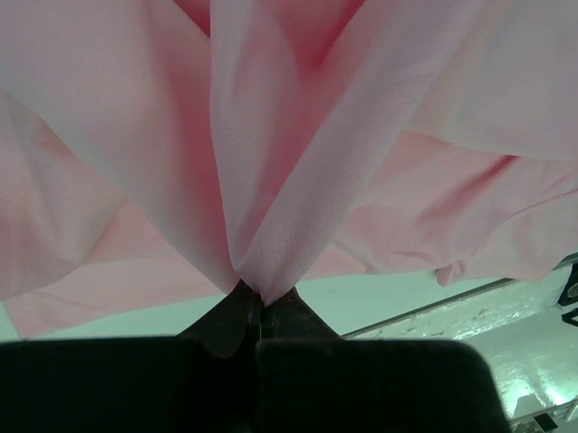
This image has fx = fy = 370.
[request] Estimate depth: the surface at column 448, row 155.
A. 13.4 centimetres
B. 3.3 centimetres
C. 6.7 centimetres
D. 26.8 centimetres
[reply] D.
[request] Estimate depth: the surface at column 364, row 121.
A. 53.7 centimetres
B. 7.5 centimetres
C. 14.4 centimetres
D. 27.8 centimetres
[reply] C.
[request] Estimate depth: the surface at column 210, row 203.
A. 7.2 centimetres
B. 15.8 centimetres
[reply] B.
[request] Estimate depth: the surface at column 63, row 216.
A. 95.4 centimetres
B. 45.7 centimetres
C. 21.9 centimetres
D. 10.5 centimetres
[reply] C.
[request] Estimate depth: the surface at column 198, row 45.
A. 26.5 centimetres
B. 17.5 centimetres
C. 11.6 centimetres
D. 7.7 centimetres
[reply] B.
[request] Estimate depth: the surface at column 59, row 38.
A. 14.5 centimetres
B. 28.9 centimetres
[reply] A.
